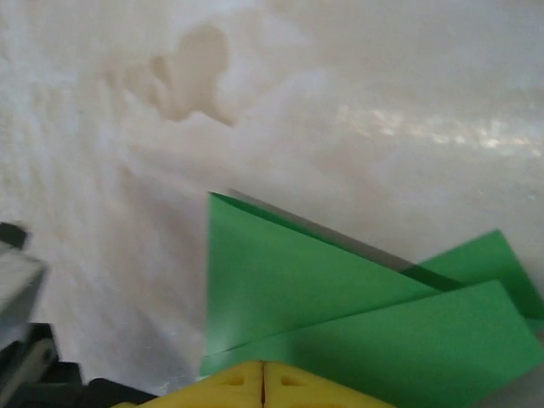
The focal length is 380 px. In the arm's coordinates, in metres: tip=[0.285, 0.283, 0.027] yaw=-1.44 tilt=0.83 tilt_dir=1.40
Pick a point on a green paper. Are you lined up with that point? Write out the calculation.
Green paper: pixel (277, 279)
Where the gripper would land, going straight down: (303, 357)
Error right in the image ≈ -0.004 m
Error up in the image ≈ 0.023 m
Image right, in the arm's axes = (cos(yaw), sin(yaw)) = (cos(-1.44), sin(-1.44)) = (0.130, -0.991)
Image up, in the arm's axes = (-sin(yaw), cos(yaw)) = (0.991, 0.130)
Move = error right × image right + error up × image up = -0.004 × (0.130, -0.991) + 0.023 × (0.991, 0.130) = (0.022, 0.007) m
Goal = tip + move = (0.285, 0.283) + (0.022, 0.007) = (0.307, 0.290) m
Length of the move = √(0.022² + 0.007²) = 0.023 m
Lined up (within 0.02 m)? 0.023 ≥ 0.02, so no
